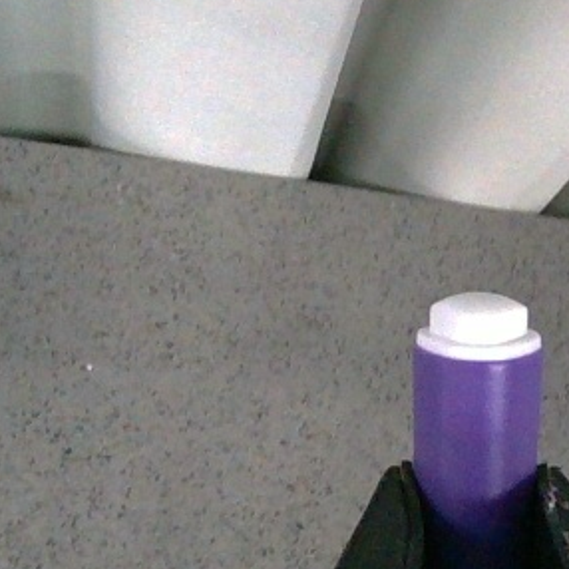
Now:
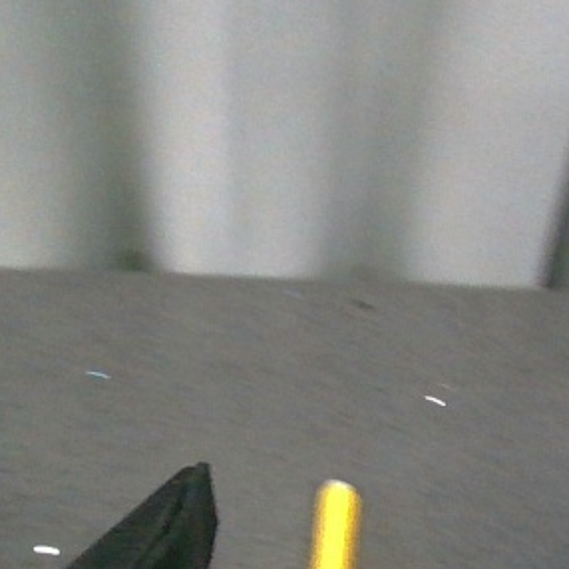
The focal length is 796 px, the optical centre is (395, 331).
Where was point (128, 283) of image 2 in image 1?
out of view
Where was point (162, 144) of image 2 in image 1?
out of view
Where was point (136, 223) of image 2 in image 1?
out of view
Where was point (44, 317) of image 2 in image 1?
out of view
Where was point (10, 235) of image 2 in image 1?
out of view
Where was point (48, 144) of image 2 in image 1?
out of view
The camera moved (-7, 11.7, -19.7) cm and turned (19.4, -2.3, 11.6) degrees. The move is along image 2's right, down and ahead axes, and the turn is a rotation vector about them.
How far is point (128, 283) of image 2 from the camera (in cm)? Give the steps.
Match in image 1: out of view, so can't triangulate
Depth: about 48.9 cm
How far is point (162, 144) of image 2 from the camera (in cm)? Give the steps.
Match in image 1: out of view, so can't triangulate
Depth: about 46.2 cm
